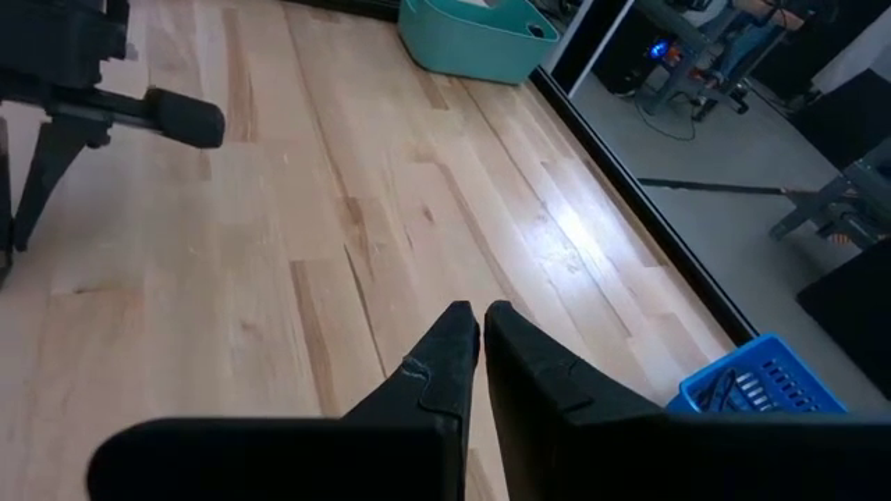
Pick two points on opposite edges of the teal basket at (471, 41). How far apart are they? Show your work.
Physical span ≈ 19.7 cm
Edges: (404, 41), (556, 41)
Span in the image = 556 - 404 = 152 px
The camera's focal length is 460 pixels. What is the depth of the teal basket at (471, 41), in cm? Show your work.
Depth = focal length · physical span / span in the image = 460 · 19.7 / 152 = 59.6 cm
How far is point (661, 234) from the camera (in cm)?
51.2
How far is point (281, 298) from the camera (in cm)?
30.0
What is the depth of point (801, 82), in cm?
385.1
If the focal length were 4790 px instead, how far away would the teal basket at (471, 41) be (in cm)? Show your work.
Depth = focal length · physical span / span in the image = 4790 · 19.7 / 152 = 620.8 cm
